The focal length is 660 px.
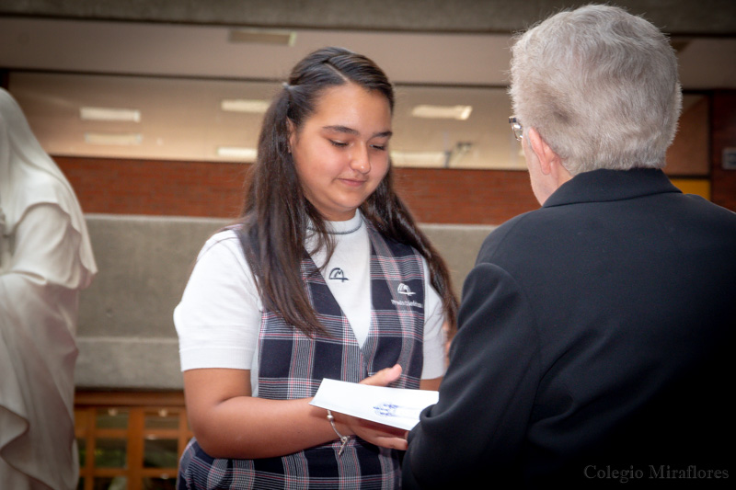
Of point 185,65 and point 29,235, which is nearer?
point 29,235

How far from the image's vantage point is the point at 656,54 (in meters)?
0.95

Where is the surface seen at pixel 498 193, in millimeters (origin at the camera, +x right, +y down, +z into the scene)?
(1630, -645, 8227)

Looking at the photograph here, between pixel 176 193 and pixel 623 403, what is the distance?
7771 millimetres

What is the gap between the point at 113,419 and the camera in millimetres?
3711

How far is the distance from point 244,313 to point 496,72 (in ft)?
23.4

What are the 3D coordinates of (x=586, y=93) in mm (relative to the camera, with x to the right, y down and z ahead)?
(313, -217, 941)

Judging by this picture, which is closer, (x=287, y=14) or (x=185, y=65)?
(x=287, y=14)

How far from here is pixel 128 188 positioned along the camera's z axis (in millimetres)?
8062

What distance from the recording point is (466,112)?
27.3 ft

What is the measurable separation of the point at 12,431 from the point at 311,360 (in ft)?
4.20

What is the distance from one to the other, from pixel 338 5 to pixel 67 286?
4.74 metres

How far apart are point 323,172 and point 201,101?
7108mm

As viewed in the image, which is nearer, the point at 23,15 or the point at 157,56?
the point at 23,15

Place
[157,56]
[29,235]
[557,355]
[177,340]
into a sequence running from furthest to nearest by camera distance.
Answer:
[157,56]
[177,340]
[29,235]
[557,355]

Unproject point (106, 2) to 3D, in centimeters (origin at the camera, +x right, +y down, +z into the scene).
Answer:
(-246, -228, 617)

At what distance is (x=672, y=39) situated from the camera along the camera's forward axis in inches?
259

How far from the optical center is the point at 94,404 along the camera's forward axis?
3697 mm

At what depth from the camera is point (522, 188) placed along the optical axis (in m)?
8.25

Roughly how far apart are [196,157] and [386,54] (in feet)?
8.87

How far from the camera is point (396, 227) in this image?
172 centimetres

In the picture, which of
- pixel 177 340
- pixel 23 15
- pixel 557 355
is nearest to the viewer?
pixel 557 355

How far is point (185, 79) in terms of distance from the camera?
8.06m
